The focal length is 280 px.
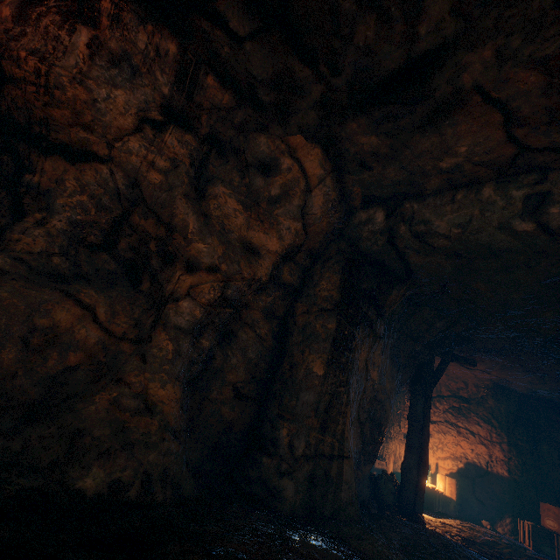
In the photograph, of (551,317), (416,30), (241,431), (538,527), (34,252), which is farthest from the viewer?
(538,527)

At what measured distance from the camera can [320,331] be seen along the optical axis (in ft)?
16.3

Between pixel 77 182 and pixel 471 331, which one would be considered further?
pixel 471 331

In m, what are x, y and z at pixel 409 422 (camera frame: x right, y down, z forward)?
(3.44, 3.76, 7.40)

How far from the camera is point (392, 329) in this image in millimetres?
6984

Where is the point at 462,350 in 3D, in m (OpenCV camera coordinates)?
(5.56, 2.15, 8.54)

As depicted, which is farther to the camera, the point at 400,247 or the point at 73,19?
the point at 400,247

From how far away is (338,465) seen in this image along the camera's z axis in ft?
14.0

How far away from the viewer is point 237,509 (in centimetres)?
333

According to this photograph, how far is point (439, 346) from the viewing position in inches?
307

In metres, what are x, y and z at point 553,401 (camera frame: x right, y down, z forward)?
(9.63, 4.27, 9.86)

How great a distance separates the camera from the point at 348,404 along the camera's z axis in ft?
15.7

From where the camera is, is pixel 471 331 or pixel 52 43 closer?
pixel 52 43

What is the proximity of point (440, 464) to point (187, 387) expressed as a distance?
11306 mm

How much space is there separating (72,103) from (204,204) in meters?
1.88

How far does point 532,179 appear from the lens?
4066 mm

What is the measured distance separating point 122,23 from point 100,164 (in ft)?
5.34

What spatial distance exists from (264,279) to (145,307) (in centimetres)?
194

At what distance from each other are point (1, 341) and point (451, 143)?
5.94 meters

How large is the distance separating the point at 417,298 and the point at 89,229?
22.0 feet

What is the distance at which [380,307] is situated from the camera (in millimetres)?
6016

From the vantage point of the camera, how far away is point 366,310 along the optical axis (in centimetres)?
569

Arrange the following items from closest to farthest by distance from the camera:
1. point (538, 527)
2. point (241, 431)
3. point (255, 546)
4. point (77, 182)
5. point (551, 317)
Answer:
1. point (255, 546)
2. point (77, 182)
3. point (241, 431)
4. point (551, 317)
5. point (538, 527)
